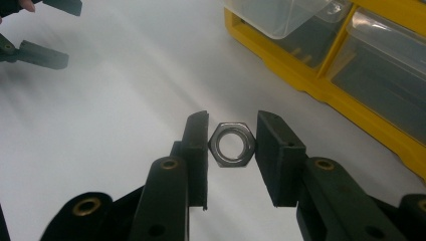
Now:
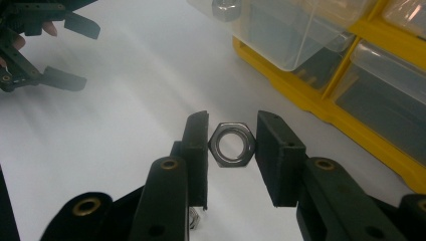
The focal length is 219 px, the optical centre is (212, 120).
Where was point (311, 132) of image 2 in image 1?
[306, 112]
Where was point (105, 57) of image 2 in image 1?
[93, 40]
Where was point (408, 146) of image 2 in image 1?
[406, 123]
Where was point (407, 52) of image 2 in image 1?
[408, 18]
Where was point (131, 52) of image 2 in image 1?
[119, 34]
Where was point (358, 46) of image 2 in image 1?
[355, 15]
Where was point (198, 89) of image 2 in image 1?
[189, 71]
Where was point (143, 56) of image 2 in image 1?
[132, 38]
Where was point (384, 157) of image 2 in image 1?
[381, 136]
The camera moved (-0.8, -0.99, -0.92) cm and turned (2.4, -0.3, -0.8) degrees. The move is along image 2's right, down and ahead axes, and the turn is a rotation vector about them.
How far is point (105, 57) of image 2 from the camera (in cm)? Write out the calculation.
In image 1: (93, 40)
Lens distortion: small
With the camera's turn undone = (93, 40) rotated by (-2.4, 0.3, 0.8) degrees = (97, 49)
Disparity in x = 97 - 105 = -8 px, too small to triangulate
Depth ≈ 33.4 cm
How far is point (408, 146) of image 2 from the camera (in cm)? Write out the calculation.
In image 1: (406, 123)
Lens distortion: small
With the camera's turn undone = (406, 123) rotated by (-2.4, 0.3, 0.8) degrees = (408, 135)
Disparity in y = 135 - 146 = -11 px
Pixels from centre = 135 - 120 = 15 px
Depth = (focal length × move down - pixels from centre × move ahead) / disparity = (219 × (-0.99) - 15 × (-0.92)) / (-11) = (-216.81 - (-13.8)) / (-11) = -203.01 / (-11) = 18.5 cm
